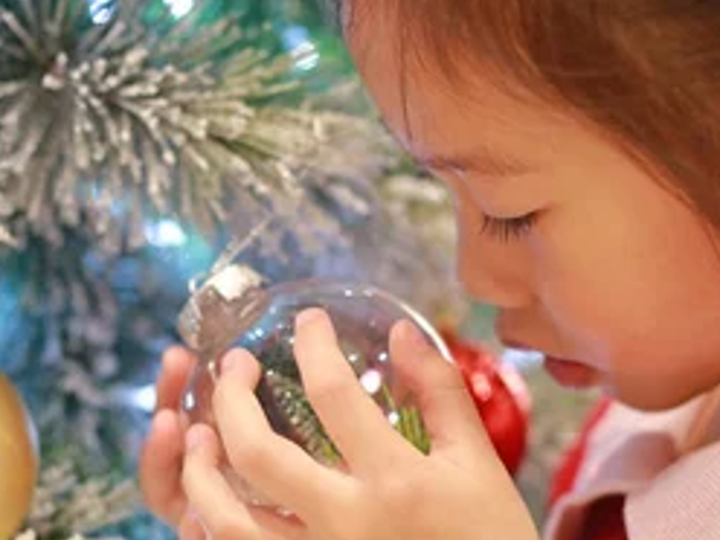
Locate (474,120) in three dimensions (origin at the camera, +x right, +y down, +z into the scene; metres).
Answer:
(0.05, -0.06, 0.67)

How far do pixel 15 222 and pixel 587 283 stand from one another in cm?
29

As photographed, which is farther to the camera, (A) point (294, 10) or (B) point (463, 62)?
(A) point (294, 10)

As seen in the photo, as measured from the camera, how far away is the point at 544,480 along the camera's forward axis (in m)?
1.03

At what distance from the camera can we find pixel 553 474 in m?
1.02

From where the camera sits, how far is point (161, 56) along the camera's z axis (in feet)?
2.62

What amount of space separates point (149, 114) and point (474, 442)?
0.22m

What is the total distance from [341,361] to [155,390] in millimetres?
185

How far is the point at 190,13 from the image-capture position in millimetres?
819

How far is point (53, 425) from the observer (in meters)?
0.83

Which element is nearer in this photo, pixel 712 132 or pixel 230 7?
pixel 712 132

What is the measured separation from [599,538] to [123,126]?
303mm

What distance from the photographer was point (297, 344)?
0.69 m

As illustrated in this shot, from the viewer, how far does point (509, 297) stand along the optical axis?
2.42 feet

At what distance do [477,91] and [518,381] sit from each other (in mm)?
271

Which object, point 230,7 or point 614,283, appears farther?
point 230,7

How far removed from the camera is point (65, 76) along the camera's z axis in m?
0.78

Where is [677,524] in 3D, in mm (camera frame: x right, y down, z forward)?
(138, 111, 732)

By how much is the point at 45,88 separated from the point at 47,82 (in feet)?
0.04

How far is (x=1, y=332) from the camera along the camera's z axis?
84 cm

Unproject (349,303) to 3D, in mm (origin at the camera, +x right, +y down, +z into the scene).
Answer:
(-5, 15, 749)
